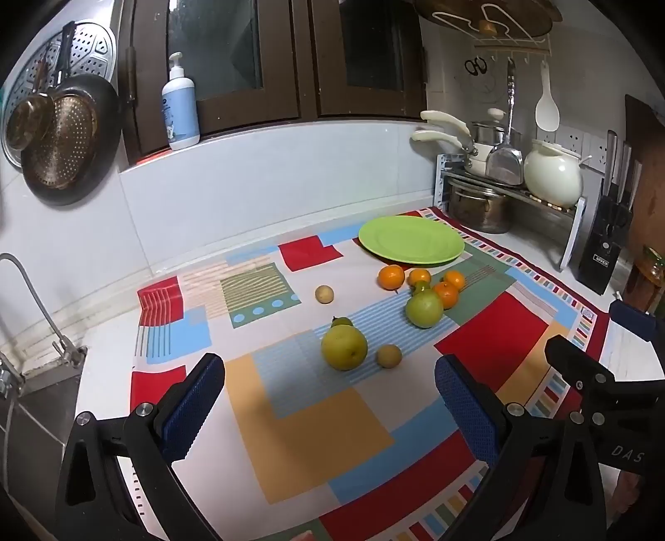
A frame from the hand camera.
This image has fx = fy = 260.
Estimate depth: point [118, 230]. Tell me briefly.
The camera is separated from point [118, 230] by 33.4 cm.
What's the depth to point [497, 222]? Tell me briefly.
Point [497, 222] appears at a camera distance of 52.5 cm.
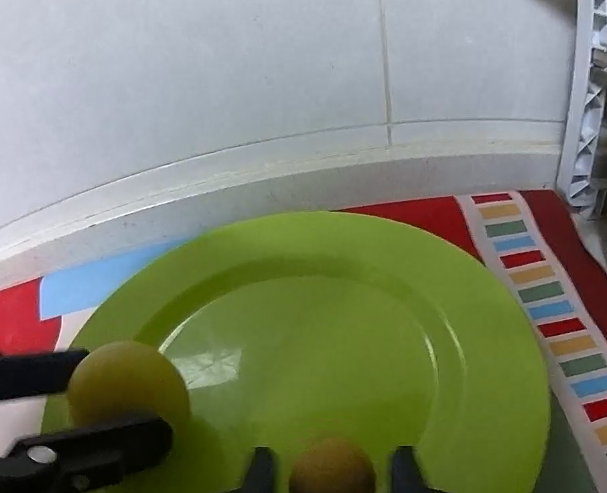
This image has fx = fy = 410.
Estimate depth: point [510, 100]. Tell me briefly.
The camera is separated from point [510, 100] by 24.5 cm.
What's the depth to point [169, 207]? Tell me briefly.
Point [169, 207] appears at a camera distance of 25.3 cm.
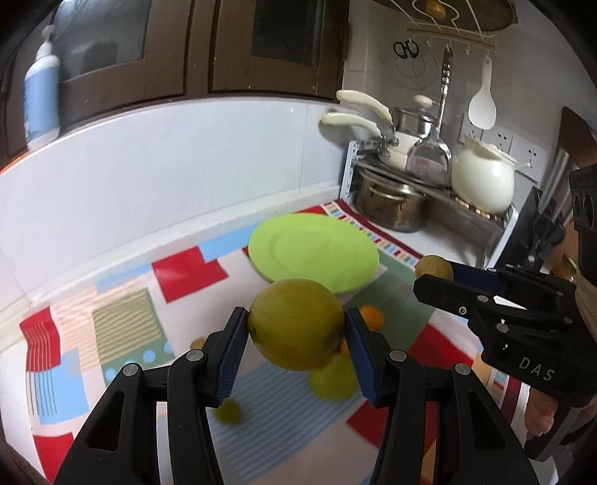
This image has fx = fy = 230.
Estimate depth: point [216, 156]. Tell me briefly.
The camera is separated from point [216, 156] by 32.5 cm.
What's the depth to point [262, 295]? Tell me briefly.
Point [262, 295] appears at a camera distance of 11.1 cm.
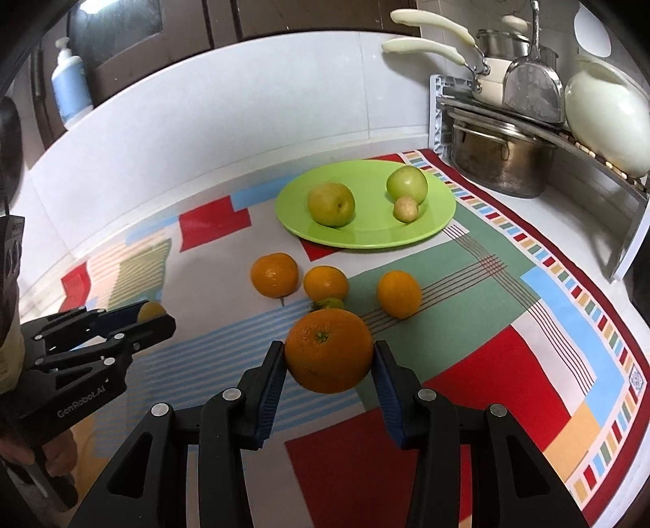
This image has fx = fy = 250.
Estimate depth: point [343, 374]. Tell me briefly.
The camera is separated from point [343, 374] by 10.0 cm.
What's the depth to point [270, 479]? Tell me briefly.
Point [270, 479] appears at a camera distance of 11.4 cm.
